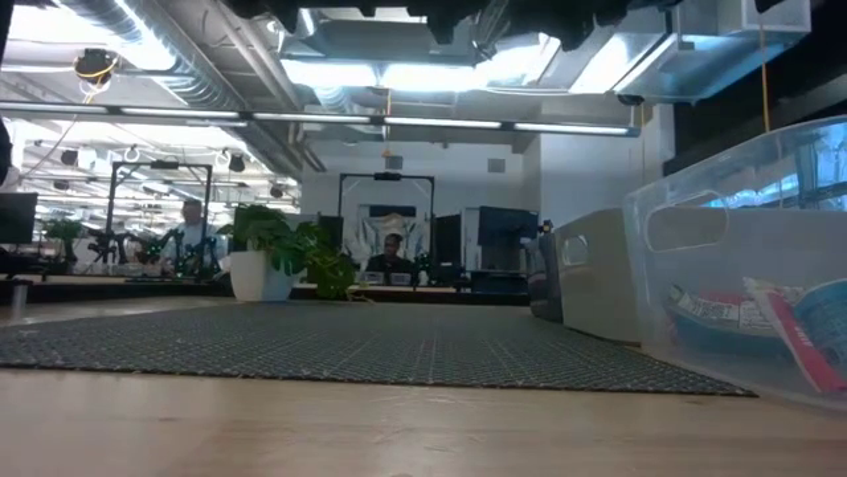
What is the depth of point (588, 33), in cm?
38.3
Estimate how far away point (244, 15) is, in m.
0.392
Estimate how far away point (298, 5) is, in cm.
36.8
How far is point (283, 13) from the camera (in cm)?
35.5
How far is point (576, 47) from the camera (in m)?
0.408
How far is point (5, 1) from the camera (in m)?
0.398
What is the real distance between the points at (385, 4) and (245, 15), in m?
0.136
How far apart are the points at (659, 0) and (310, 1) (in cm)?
27.5
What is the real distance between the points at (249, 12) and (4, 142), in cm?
25.7
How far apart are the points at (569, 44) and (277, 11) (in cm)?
25.5
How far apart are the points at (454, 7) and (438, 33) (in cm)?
4.5
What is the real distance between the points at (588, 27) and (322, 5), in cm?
23.2
